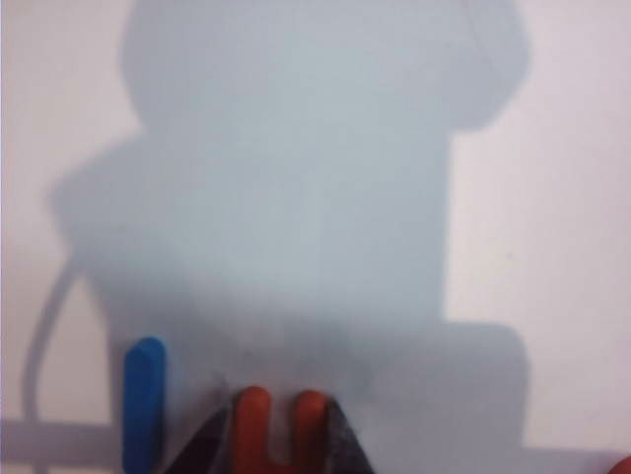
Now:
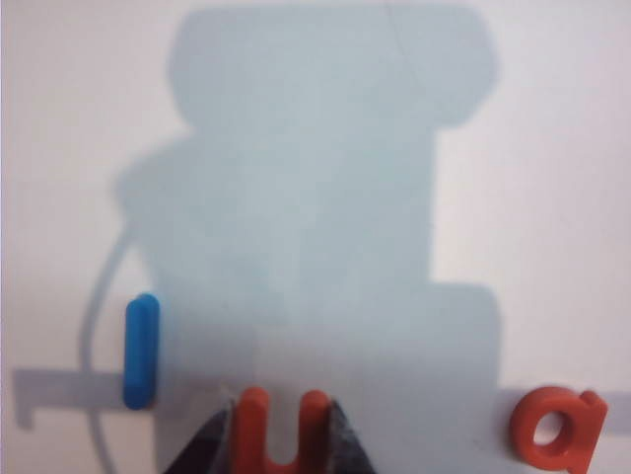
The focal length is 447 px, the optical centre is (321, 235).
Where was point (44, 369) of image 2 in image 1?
[25, 427]
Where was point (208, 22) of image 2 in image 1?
out of view
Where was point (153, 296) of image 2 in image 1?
[158, 341]
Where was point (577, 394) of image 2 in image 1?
out of view
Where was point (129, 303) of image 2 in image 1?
[128, 351]
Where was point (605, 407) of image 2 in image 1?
out of view
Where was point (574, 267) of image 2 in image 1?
out of view
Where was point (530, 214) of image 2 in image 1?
out of view
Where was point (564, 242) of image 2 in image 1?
out of view
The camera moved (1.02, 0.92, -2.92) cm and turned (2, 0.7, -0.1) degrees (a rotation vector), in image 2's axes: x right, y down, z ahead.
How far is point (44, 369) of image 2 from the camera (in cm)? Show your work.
Match in image 1: (25, 427)
Lens distortion: small
With the camera's turn undone = (25, 427) rotated by (-2, -0.7, 0.1) degrees = (12, 447)
Disparity in y = 447 - 369 = 78 px
Pixels from centre = 447 - 235 = 212 px
Depth = (focal length * move down - pixels from centre * move ahead) / disparity = (447 * 0.92 - 212 * (-2.92)) / 78 = (411.24 - (-619.04)) / 78 = 1030.28 / 78 = 13.2 cm
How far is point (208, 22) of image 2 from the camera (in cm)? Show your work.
Match in image 1: out of view, so can't triangulate
Depth by eye ≈ 11.5 cm
